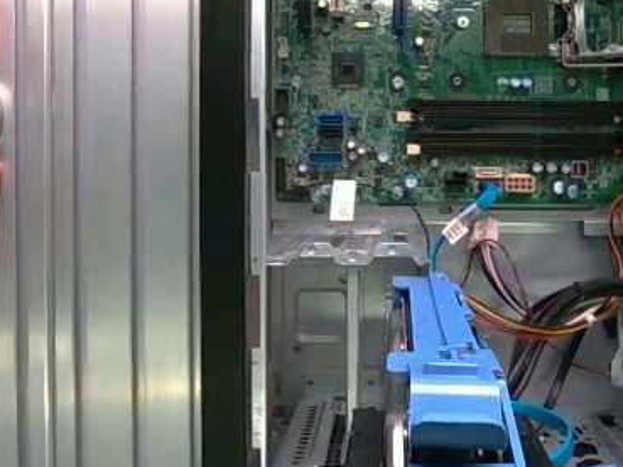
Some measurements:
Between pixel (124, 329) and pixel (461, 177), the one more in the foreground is pixel (461, 177).
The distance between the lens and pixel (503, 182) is 41.9 cm.
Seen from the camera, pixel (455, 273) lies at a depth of 44.2 cm.
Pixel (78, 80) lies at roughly 46.7 cm from the camera.
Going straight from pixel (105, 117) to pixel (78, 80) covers 3.1 cm.
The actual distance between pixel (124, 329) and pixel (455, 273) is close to 22.9 cm.
